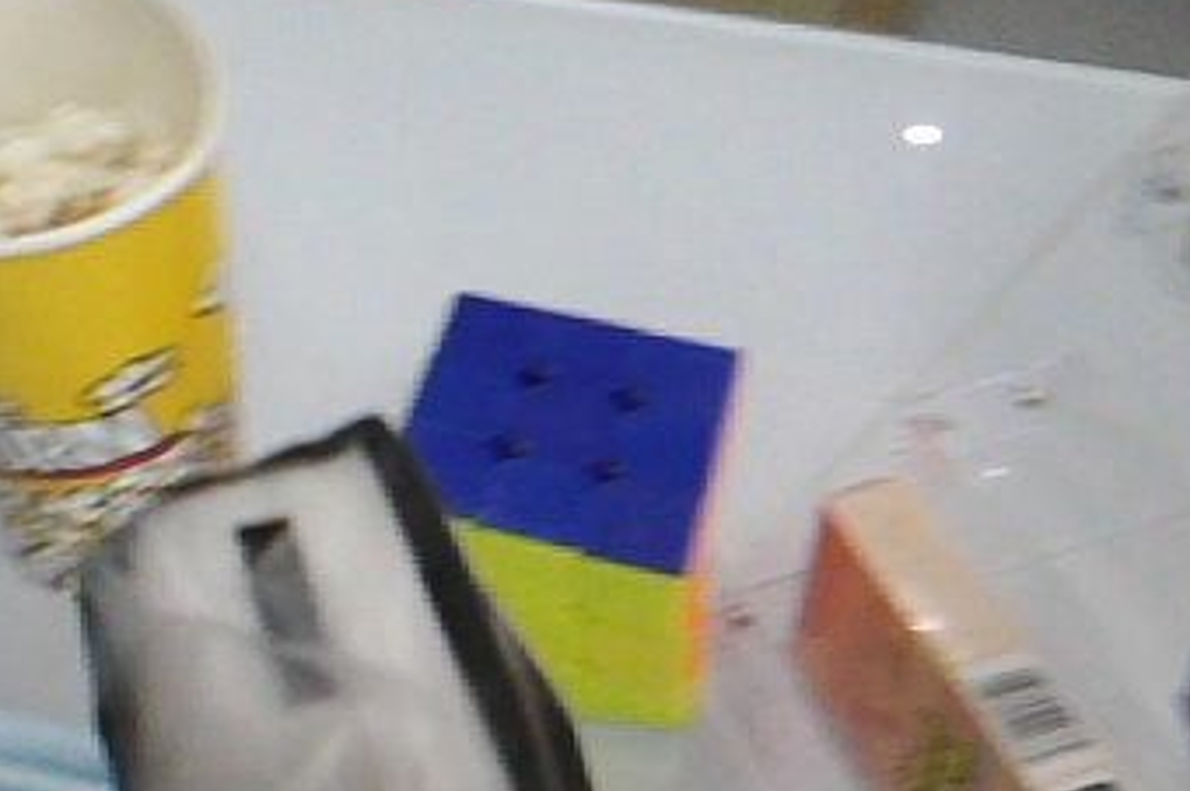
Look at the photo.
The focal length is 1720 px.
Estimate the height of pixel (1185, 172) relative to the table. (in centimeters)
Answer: 16.6 centimeters
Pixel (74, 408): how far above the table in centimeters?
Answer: 10.4 centimeters
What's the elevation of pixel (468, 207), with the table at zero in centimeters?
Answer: 0.0 centimeters
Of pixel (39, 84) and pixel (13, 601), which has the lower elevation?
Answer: pixel (13, 601)
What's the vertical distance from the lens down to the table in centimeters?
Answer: 46.1 centimeters
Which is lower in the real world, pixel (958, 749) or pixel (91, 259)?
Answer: pixel (958, 749)
